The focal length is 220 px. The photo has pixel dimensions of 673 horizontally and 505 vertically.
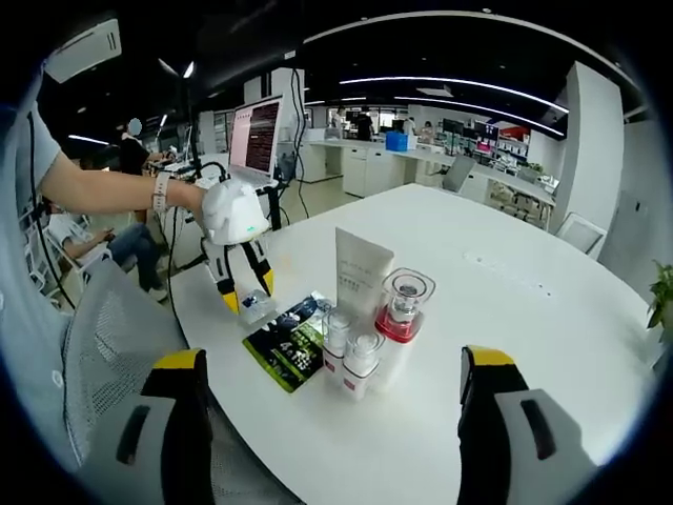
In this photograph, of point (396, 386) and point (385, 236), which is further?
point (385, 236)

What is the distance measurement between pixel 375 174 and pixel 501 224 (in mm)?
2202

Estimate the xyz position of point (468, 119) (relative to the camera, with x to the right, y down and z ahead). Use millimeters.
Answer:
(3319, -3272, 4002)

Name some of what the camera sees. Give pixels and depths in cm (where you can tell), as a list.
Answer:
- round white table (526,306)
- tube (361,276): 18.6 cm
- packet (285,345): 28.7 cm
- red-collared pump bottle (399,317): 16.9 cm

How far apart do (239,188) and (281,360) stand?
222mm

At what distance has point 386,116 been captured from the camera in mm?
4720

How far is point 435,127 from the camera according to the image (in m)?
4.495

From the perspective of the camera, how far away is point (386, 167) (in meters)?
2.535

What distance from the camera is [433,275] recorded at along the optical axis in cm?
43.0

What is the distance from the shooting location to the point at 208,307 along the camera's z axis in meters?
0.344

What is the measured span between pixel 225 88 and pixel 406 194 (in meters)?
0.813

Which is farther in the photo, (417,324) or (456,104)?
(456,104)

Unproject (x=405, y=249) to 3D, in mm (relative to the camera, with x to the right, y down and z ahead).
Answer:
(172, -5, 516)

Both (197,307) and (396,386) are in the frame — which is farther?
(197,307)

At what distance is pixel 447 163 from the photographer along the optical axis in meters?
2.085

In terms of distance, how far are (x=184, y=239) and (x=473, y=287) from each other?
1921 mm

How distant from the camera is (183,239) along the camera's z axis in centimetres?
153.3

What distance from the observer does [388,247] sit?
523 mm
